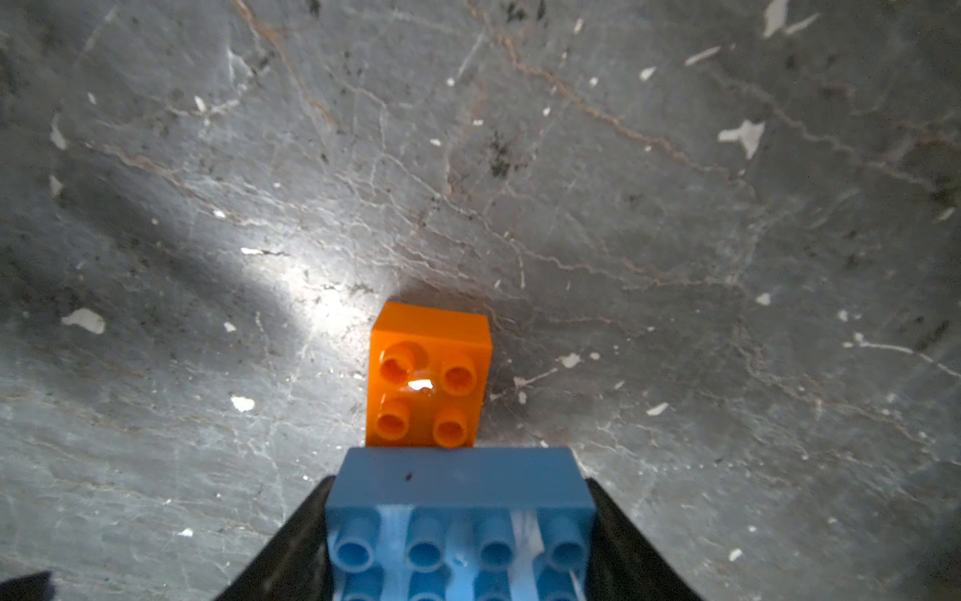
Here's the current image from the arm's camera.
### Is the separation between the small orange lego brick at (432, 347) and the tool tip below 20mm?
nope

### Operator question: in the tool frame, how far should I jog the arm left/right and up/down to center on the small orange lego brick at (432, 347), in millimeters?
9 to the left and 39 up

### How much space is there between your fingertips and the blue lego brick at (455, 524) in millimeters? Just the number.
19

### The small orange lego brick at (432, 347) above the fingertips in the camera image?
yep

